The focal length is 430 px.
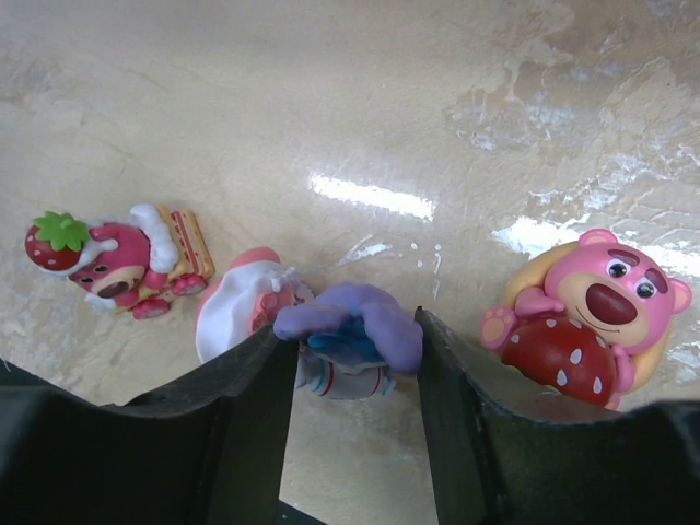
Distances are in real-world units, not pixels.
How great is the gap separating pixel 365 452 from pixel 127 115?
0.225 m

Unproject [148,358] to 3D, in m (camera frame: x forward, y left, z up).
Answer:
(0.226, 0.112, -0.047)

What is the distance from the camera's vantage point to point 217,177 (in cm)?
22.1

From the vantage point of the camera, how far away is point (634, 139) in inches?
6.20

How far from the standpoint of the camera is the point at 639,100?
6.22 inches

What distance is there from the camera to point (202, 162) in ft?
0.737

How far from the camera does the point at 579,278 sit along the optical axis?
0.129 m

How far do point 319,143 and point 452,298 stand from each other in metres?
0.094

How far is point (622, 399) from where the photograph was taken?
15.3 centimetres

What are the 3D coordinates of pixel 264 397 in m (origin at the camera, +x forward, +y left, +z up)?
(0.098, 0.021, -0.029)

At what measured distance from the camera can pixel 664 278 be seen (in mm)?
123

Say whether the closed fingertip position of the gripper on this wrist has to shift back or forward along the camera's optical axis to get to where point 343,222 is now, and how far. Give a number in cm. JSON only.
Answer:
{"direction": "forward", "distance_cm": 4.5}

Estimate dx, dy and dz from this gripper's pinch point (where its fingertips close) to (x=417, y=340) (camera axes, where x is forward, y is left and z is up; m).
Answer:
(-0.023, -0.018, -0.003)

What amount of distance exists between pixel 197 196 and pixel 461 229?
13.6 centimetres

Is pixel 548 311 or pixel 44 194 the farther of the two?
pixel 44 194

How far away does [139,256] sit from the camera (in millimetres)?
184

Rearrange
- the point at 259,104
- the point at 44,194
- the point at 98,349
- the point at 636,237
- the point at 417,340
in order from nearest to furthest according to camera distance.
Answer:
the point at 417,340 → the point at 636,237 → the point at 259,104 → the point at 98,349 → the point at 44,194

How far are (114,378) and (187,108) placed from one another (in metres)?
0.153

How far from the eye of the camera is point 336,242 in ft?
0.640

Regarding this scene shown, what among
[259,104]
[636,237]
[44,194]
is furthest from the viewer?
[44,194]

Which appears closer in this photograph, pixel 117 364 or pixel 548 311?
pixel 548 311

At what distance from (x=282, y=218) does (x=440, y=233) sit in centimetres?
7.5

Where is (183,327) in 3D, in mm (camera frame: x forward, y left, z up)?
(220, 90, -30)

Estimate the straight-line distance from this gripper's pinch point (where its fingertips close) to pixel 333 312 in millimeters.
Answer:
21

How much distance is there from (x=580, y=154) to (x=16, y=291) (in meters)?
0.321

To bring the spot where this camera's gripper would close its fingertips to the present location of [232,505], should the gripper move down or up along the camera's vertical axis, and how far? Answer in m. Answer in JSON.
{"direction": "down", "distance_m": 0.024}

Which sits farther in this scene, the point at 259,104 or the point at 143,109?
the point at 143,109
